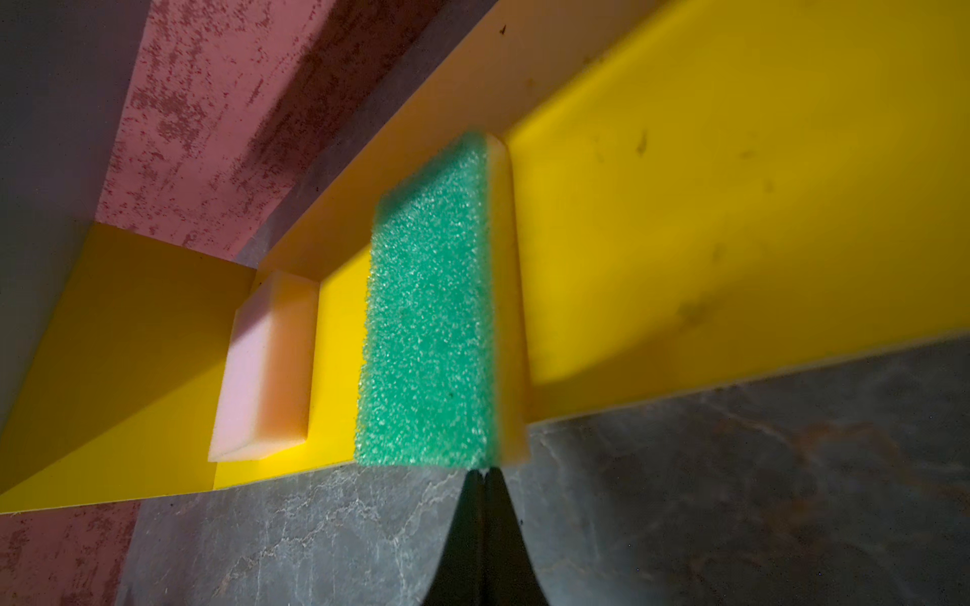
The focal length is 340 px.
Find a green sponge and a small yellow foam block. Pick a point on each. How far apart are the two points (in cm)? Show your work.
Green sponge: pixel (446, 367), depth: about 11.4 cm
Small yellow foam block: pixel (264, 396), depth: about 19.1 cm
Difference across the image: about 11.3 cm
Depth difference = 19.1 - 11.4 = 7.7 cm
Total distance = sqrt(difference across the image^2 + depth difference^2) = sqrt(11.3^2 + 7.7^2) = 13.7 cm
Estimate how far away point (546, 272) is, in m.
0.120
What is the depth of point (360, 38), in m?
0.295
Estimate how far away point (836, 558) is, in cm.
7.0
